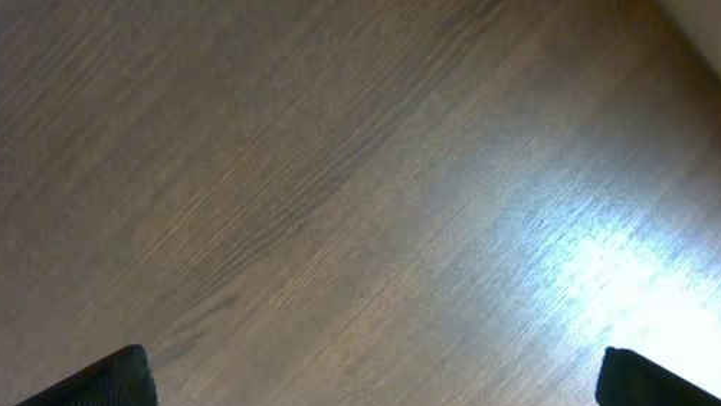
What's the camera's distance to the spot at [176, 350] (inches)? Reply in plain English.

The depth of the spot at [176, 350] is 14 in.

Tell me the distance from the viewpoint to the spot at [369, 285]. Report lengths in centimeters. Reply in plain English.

The spot at [369, 285] has a depth from the camera of 35 cm.

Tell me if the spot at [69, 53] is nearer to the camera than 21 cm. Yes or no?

No

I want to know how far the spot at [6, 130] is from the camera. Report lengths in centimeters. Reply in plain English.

The distance from the camera to the spot at [6, 130] is 32 cm.

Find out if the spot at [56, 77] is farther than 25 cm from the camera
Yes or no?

Yes

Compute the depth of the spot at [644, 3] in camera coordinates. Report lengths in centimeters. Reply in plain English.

Along the camera's viewing axis, the spot at [644, 3] is 34 cm out.

